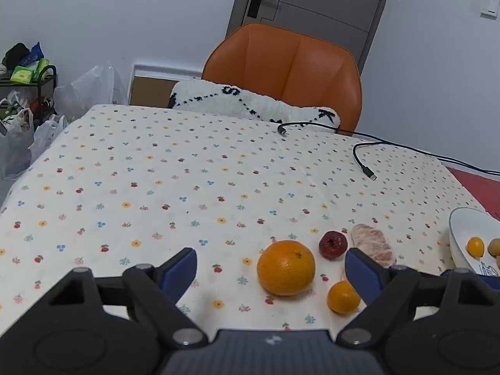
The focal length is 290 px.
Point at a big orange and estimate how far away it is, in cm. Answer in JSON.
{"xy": [285, 266], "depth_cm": 19.1}
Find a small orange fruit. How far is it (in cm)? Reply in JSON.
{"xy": [343, 300], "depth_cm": 19.2}
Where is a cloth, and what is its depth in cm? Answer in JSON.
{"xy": [197, 96], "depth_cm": 72.7}
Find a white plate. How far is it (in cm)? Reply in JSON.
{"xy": [465, 223], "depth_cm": 32.6}
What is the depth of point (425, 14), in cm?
116.1
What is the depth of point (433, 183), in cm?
48.0
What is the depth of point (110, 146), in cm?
30.4
